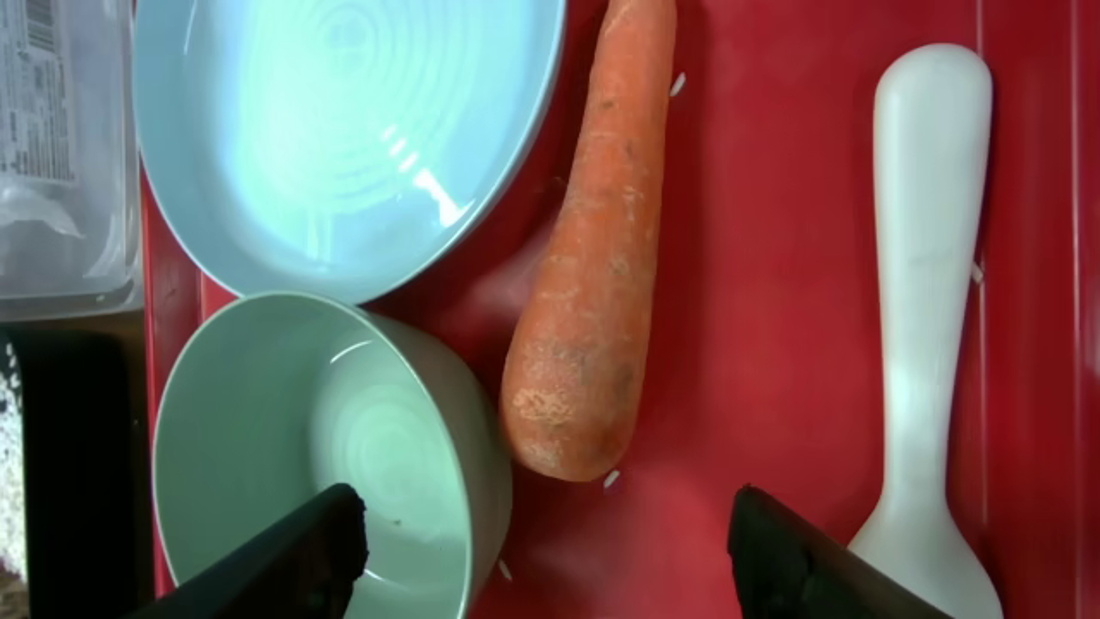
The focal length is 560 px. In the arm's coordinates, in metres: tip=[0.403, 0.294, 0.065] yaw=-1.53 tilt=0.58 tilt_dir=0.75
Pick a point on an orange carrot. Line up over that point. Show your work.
Orange carrot: pixel (574, 368)
Going straight down, the gripper lands at: (614, 452)
Error right in the image ≈ -0.008 m
Error up in the image ≈ 0.021 m
Image right, in the arm's axes = (cos(yaw), sin(yaw)) = (cos(-1.53), sin(-1.53)) = (0.041, -0.999)
Image up, in the arm's axes = (-sin(yaw), cos(yaw)) = (0.999, 0.041)
Move = error right · image right + error up · image up = -0.008 · (0.041, -0.999) + 0.021 · (0.999, 0.041) = (0.021, 0.009) m
Target = tip + move = (0.403, 0.294) + (0.021, 0.009) = (0.424, 0.303) m
Length of the move = √(0.021² + 0.009²) = 0.023 m
Already lined up (within 0.02 m)? 0.023 ≥ 0.02, so no
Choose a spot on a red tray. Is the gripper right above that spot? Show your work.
Red tray: pixel (762, 406)
Going straight down, the gripper lands at: (614, 452)
Error right in the image ≈ 0.032 m
Error up in the image ≈ 0.010 m
Image right, in the arm's axes = (cos(yaw), sin(yaw)) = (cos(-1.53), sin(-1.53)) = (0.041, -0.999)
Image up, in the arm's axes = (-sin(yaw), cos(yaw)) = (0.999, 0.041)
Move = error right · image right + error up · image up = 0.032 · (0.041, -0.999) + 0.010 · (0.999, 0.041) = (0.011, -0.032) m
Target = tip + move = (0.403, 0.294) + (0.011, -0.032) = (0.414, 0.262) m
Length of the move = √(0.011² + (-0.032)²) = 0.034 m
Lined up (within 0.02 m)? 0.034 ≥ 0.02, so no
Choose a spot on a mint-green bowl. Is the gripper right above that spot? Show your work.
Mint-green bowl: pixel (318, 396)
Going straight down, the gripper lands at: (614, 452)
Error right in the image ≈ -0.115 m
Error up in the image ≈ 0.003 m
Image right, in the arm's axes = (cos(yaw), sin(yaw)) = (cos(-1.53), sin(-1.53)) = (0.041, -0.999)
Image up, in the arm's axes = (-sin(yaw), cos(yaw)) = (0.999, 0.041)
Move = error right · image right + error up · image up = -0.115 · (0.041, -0.999) + 0.003 · (0.999, 0.041) = (-0.002, 0.115) m
Target = tip + move = (0.403, 0.294) + (-0.002, 0.115) = (0.401, 0.409) m
Length of the move = √((-0.002)² + 0.115²) = 0.115 m
Lined up (within 0.02 m)? 0.115 ≥ 0.02, so no
